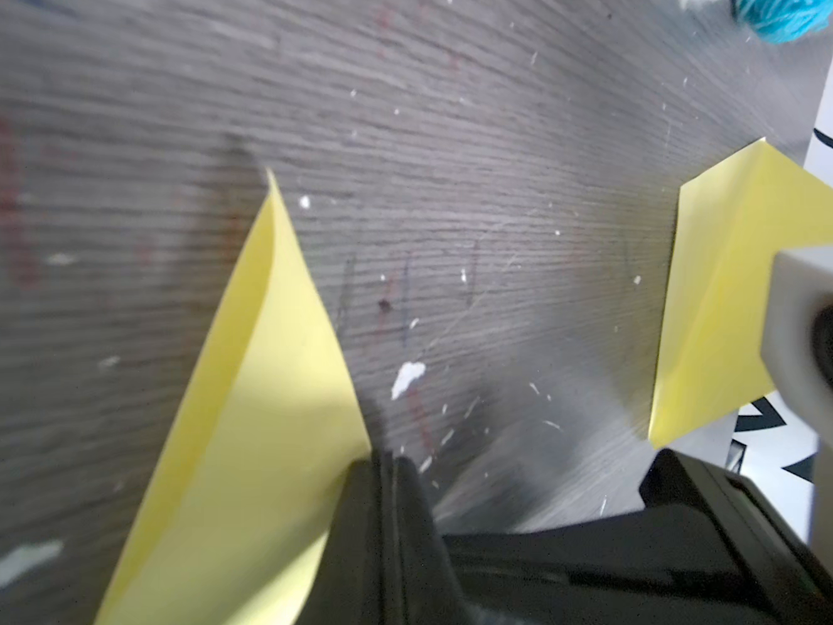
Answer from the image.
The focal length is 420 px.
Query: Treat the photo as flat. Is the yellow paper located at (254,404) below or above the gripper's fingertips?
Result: above
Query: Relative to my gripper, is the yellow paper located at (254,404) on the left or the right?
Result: left
